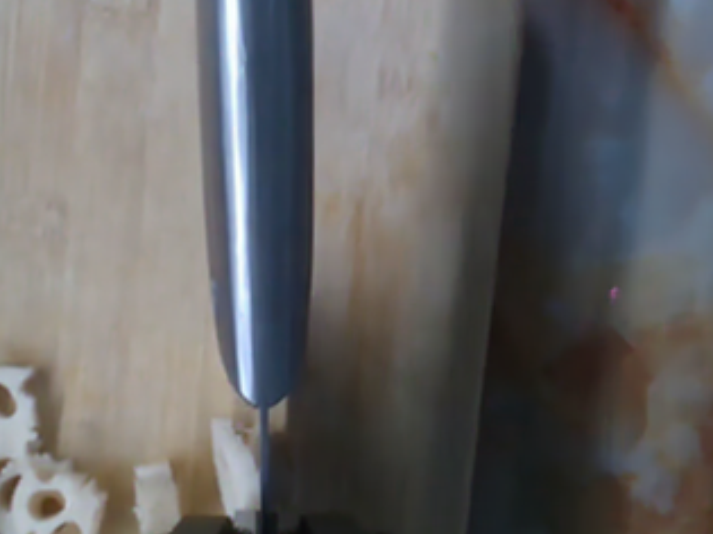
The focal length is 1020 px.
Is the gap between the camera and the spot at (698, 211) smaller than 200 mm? no
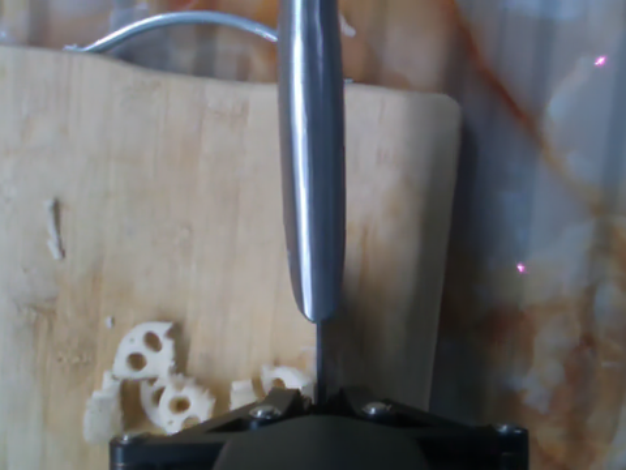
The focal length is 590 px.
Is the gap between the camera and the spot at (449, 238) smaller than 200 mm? no
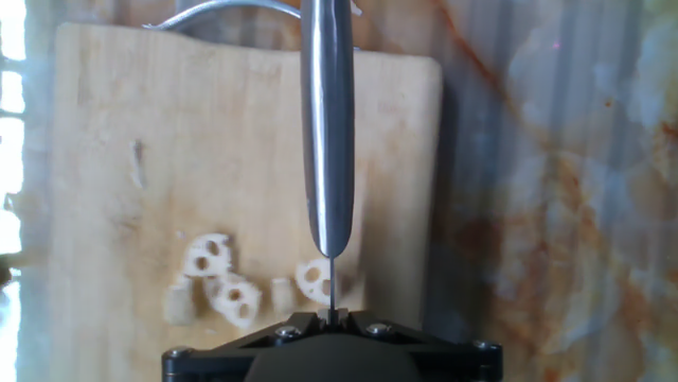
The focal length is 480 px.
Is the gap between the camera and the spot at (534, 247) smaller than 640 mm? yes
